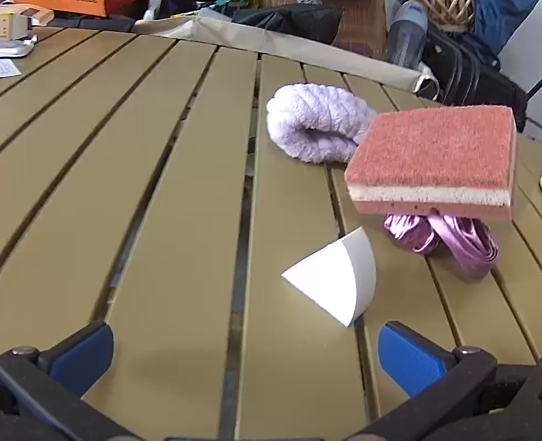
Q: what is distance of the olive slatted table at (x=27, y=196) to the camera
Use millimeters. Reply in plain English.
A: Its depth is about 219 millimetres.
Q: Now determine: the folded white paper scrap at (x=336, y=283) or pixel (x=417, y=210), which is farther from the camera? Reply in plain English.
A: That's pixel (x=417, y=210).
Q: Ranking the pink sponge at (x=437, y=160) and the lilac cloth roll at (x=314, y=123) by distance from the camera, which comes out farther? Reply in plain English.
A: The lilac cloth roll is more distant.
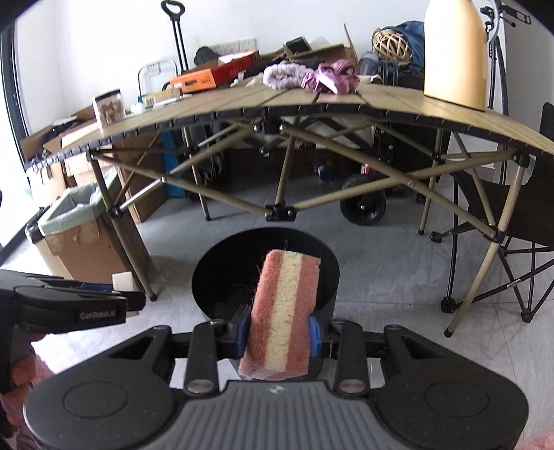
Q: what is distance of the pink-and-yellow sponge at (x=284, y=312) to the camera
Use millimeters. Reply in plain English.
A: Its depth is about 122 millimetres.
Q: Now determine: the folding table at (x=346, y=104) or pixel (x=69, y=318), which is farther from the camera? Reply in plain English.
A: That's the folding table at (x=346, y=104).
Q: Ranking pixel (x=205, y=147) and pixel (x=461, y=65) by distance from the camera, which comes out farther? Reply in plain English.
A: Pixel (x=205, y=147) is more distant.
